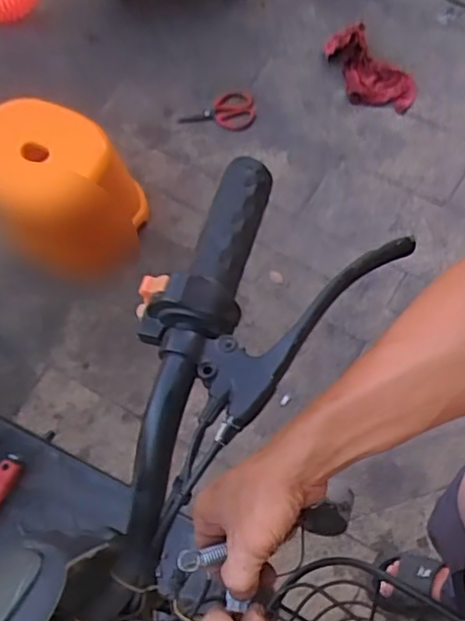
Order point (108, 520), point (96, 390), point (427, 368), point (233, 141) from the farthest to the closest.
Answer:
point (233, 141) > point (96, 390) > point (108, 520) > point (427, 368)

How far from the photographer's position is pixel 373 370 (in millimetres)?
383

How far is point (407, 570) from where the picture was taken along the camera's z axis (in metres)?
1.071

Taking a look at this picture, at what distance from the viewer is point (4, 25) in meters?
1.655

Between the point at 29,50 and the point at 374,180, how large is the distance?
33.58 inches

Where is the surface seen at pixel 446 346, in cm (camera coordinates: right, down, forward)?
(13.0, 2.2, 36.4)

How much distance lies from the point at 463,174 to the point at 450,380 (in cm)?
122.2

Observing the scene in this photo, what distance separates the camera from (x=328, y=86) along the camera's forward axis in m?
1.543

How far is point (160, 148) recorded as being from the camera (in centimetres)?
152.8

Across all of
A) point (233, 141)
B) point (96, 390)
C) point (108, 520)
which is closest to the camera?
point (108, 520)

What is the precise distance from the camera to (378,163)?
1.503 meters

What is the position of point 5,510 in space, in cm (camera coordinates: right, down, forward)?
(-34.2, 30.8, 95.1)

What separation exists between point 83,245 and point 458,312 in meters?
1.171

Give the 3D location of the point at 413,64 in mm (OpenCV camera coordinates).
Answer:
(428, -551, 1537)

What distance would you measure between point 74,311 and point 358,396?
1.099m

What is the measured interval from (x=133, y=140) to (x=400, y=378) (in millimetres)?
1253

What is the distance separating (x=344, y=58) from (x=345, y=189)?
0.285 metres

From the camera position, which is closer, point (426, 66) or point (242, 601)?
point (242, 601)

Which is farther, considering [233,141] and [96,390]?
[233,141]

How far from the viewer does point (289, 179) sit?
154.5 centimetres

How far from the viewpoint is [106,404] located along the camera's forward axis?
1322 millimetres

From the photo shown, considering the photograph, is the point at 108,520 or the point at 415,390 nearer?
the point at 415,390

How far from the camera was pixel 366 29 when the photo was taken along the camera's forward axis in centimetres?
153.9
